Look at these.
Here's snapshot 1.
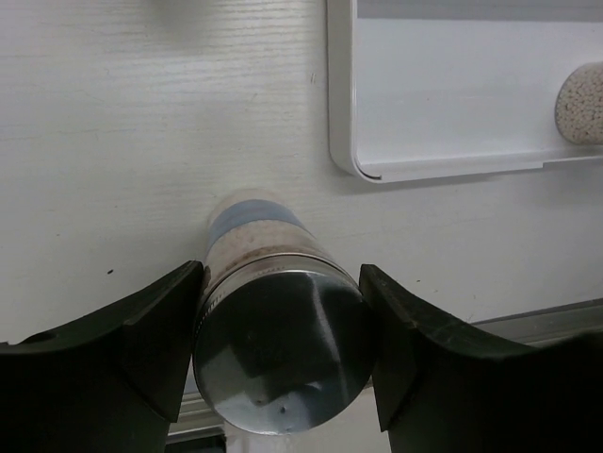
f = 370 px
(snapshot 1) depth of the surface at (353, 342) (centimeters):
11
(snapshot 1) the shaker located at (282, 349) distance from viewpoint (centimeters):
11
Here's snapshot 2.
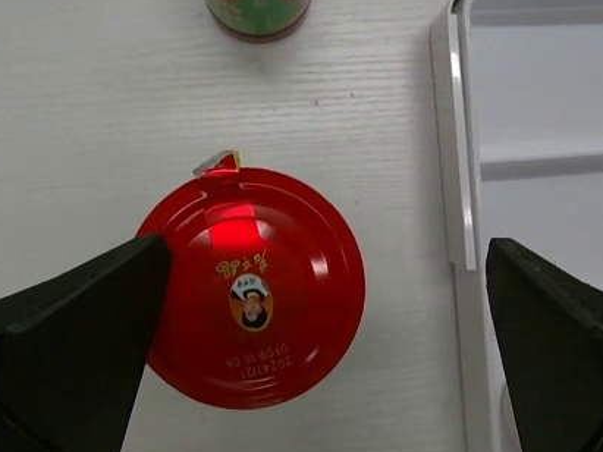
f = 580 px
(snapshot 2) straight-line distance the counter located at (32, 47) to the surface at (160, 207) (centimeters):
18
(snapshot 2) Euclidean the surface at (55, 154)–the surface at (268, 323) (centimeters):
18
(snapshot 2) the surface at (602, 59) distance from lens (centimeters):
29
